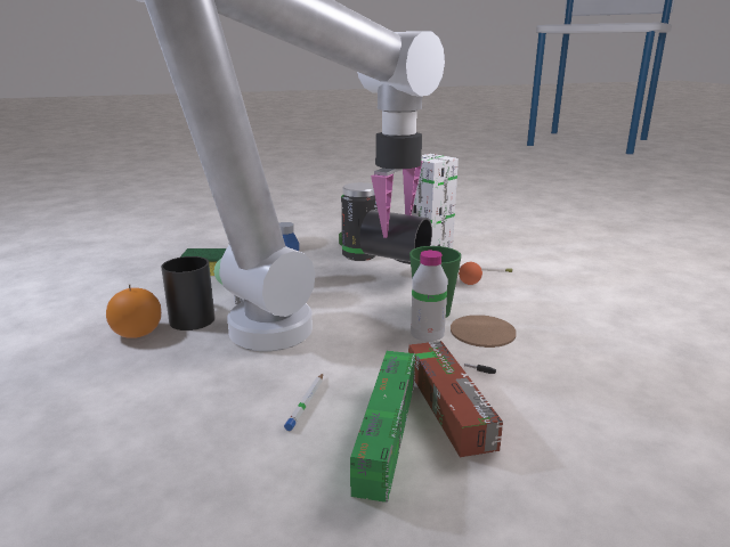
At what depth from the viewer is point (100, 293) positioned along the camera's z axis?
3.286 ft

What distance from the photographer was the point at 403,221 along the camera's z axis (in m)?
0.99

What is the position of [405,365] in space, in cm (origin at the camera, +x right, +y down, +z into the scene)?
(4.9, 11.0, 69.0)

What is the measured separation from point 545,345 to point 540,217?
67.2cm

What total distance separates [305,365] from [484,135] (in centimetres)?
212.9

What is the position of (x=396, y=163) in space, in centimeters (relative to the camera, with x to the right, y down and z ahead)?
(5.1, -18.1, 94.3)

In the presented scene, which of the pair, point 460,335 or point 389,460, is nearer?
point 389,460

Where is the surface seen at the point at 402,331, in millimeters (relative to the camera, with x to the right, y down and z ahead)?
(56, 88, 874)

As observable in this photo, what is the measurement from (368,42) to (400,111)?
0.437ft

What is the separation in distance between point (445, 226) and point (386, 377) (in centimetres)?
56.5

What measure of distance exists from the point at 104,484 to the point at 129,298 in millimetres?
318

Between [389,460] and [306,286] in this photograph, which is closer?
[389,460]

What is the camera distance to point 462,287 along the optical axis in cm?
102.7

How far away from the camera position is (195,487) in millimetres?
566

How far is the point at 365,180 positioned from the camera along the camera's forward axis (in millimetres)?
1810

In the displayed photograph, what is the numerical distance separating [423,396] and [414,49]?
1.672 ft

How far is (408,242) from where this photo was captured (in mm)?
975

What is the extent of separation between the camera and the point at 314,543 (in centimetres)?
50.4

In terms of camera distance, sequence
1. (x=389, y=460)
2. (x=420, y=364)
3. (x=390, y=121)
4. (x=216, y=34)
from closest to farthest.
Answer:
(x=389, y=460)
(x=216, y=34)
(x=420, y=364)
(x=390, y=121)

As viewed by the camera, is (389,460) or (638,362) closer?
(389,460)

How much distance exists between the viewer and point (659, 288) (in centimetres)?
102.3

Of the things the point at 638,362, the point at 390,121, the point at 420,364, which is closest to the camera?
the point at 420,364

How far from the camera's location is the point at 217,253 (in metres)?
1.09
